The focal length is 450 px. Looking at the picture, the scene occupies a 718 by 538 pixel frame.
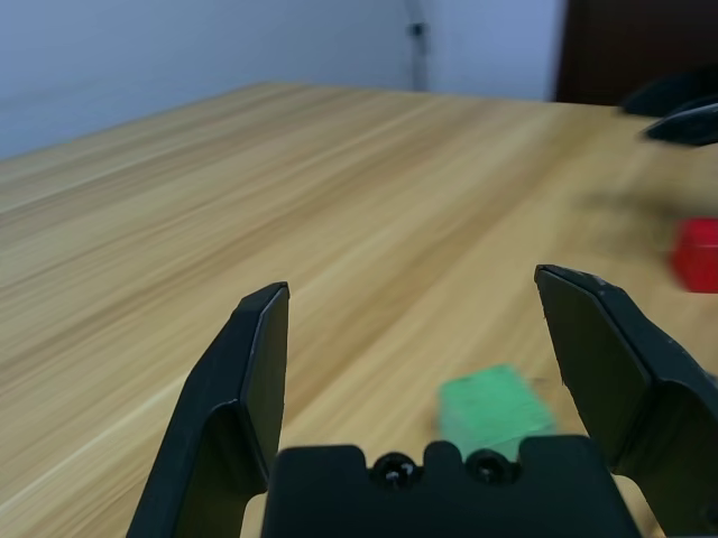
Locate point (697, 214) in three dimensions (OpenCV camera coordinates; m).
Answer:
(0.307, -0.051, 0.399)

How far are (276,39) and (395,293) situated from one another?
110.1 centimetres

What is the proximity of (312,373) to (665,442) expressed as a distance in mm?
230

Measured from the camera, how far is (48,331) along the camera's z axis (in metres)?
0.348

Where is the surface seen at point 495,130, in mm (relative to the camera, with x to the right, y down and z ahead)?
(197, -204, 642)

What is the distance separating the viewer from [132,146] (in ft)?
2.515

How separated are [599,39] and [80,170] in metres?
1.582

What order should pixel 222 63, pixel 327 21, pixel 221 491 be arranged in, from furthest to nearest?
pixel 327 21, pixel 222 63, pixel 221 491

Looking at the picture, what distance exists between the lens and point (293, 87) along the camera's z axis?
1.023 m

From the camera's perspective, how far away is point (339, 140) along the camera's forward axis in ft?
2.214

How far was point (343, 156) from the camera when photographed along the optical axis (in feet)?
2.014

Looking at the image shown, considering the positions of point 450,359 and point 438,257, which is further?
point 438,257

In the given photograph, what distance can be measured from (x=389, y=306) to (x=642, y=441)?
259 millimetres

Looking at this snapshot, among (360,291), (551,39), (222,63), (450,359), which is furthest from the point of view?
(551,39)

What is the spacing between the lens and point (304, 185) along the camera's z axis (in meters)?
0.546

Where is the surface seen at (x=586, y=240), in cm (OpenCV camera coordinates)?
(19.8, -2.6, 38.6)

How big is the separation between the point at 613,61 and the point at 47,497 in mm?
1786

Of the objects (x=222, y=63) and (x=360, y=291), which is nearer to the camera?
(x=360, y=291)

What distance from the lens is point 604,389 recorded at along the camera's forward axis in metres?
0.090

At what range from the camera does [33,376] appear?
0.306 metres

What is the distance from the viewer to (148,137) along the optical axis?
80.6cm

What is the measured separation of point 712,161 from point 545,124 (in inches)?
8.47

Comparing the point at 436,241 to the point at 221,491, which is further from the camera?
the point at 436,241
